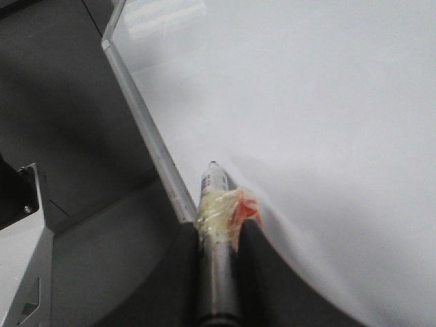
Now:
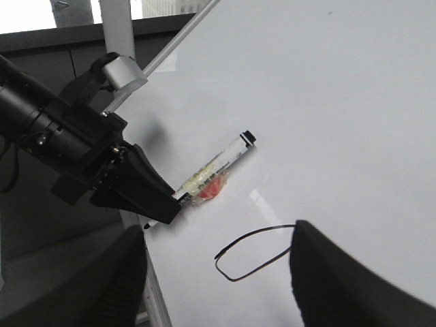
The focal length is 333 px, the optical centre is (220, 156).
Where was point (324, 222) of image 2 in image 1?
[415, 46]
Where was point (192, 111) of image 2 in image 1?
out of view
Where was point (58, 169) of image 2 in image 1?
moved
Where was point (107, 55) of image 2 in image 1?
moved
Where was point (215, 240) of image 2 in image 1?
[250, 129]
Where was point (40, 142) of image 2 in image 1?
moved
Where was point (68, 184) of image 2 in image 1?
moved
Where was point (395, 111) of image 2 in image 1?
out of view
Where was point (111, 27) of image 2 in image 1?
out of view
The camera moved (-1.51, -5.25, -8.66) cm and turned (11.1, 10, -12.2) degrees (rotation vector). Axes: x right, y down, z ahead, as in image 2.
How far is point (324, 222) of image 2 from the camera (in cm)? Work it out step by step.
In image 1: (415, 46)
Lens distortion: small
With the camera's turn undone = (415, 46) rotated by (-11.1, -10, 12.2) degrees = (349, 152)
Shift in y = 152 - 222 = -70 px
Pixels from centre = 152 - 156 = -4 px
Depth = (focal length * move down - pixels from centre * move ahead) / shift = (333 * (-5.25) - (-4) * (-8.66)) / (-70) = (-1748.25 - 34.64) / (-70) = -1782.89 / (-70) = 25.5 cm
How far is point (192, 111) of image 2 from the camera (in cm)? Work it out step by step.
In image 1: out of view, so can't triangulate
Depth by eye ≈ 40.2 cm
